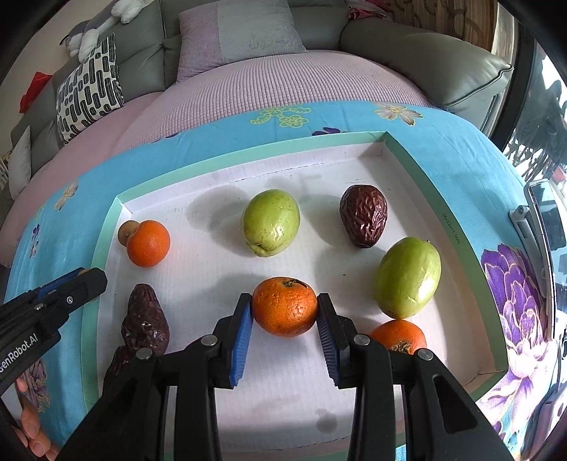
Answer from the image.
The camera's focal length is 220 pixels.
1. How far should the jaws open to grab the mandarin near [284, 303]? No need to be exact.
approx. 0.03 metres
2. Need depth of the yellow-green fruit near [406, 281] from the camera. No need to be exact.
approx. 0.10 metres
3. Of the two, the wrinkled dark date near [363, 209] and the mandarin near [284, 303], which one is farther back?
the wrinkled dark date
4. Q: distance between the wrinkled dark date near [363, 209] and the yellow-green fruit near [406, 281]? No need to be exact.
approx. 0.06 metres
